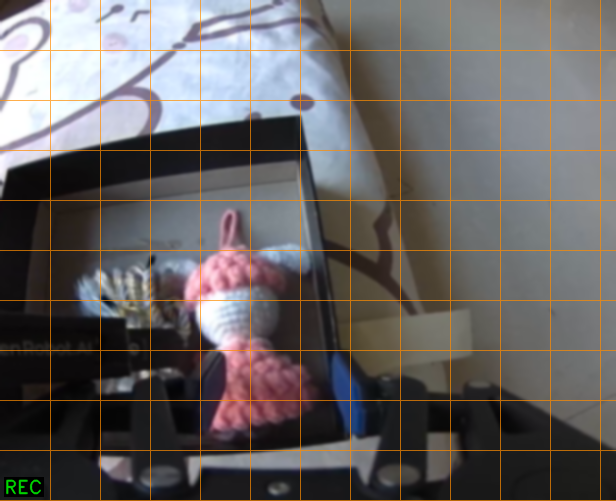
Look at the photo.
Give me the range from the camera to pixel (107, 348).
The estimated depth of pixel (107, 348) from the camera is 8.9 cm.
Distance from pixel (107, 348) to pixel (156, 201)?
Going straight from pixel (156, 201) to pixel (107, 348) covers 18.2 cm.
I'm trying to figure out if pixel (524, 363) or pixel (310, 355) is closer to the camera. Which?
In this photo, of pixel (524, 363) and pixel (310, 355), the one closer to the camera is pixel (310, 355).
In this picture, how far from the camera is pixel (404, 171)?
Along the camera's viewing axis, pixel (404, 171) is 48.0 cm out.
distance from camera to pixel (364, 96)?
Seen from the camera, pixel (364, 96) lies at a depth of 53.1 cm.
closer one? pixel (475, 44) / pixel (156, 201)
Comparing pixel (475, 44) and pixel (156, 201), the smaller distance from the camera belongs to pixel (156, 201).
